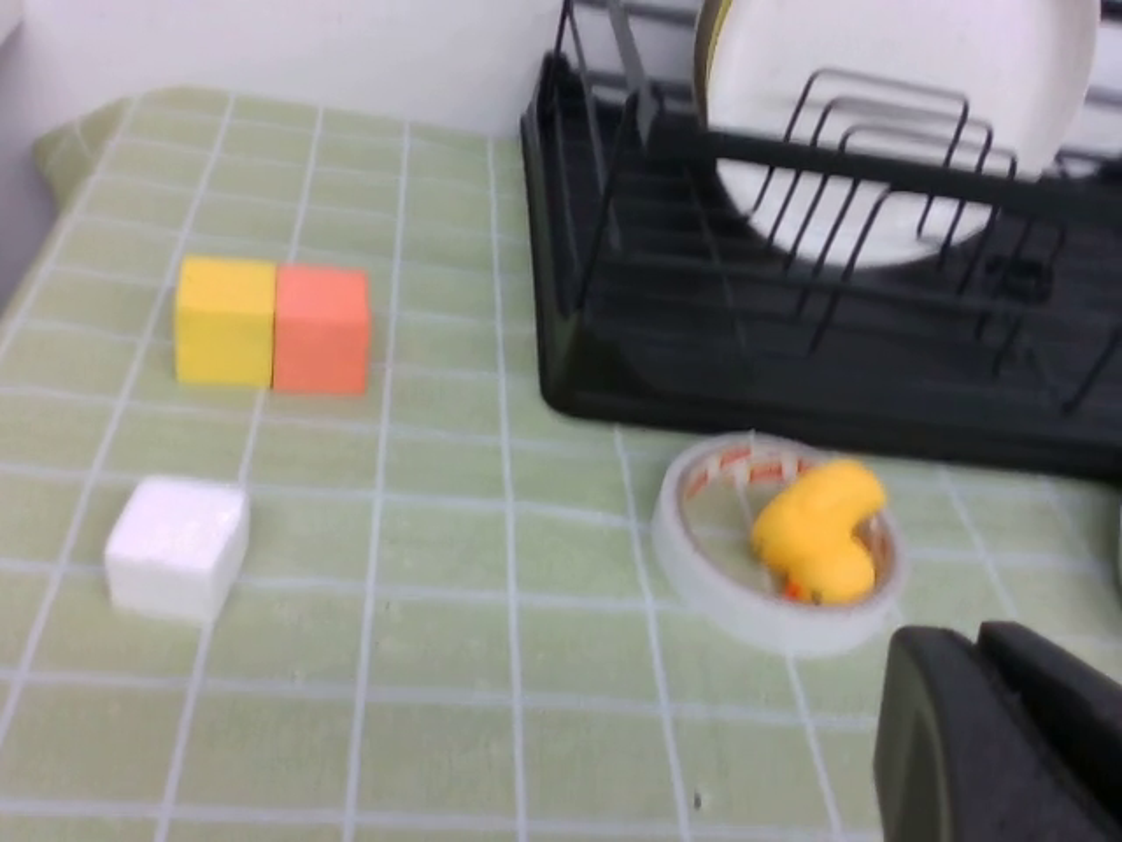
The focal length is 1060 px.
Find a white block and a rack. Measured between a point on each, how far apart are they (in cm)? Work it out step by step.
White block: at (181, 534), depth: about 33.8 cm
Rack: at (975, 351), depth: about 51.1 cm
Difference across the image: about 32.8 cm
Depth difference = 51.1 - 33.8 = 17.3 cm
Straight-line distance = sqrt(difference across the image^2 + depth difference^2) = sqrt(32.8^2 + 17.3^2) = 37.1 cm
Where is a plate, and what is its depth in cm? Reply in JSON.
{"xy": [901, 69], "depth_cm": 52.8}
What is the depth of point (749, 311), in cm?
48.3
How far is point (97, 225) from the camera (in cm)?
51.4
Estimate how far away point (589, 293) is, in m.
0.496
